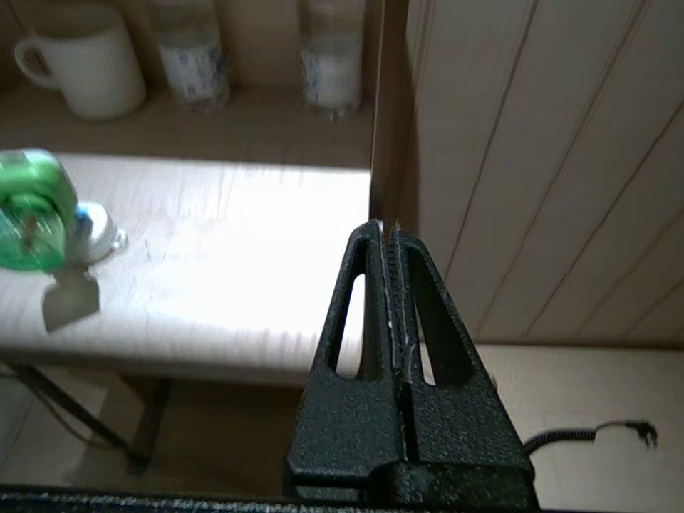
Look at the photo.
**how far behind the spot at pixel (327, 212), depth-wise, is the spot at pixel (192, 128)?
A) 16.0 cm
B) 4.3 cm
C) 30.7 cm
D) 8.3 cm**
D

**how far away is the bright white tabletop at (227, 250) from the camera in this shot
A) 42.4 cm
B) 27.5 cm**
A

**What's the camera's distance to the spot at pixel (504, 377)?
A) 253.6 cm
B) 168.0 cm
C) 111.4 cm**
C

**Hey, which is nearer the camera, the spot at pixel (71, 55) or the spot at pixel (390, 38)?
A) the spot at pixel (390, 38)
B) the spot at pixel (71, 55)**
A

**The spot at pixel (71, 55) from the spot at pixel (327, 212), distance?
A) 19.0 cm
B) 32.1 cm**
B

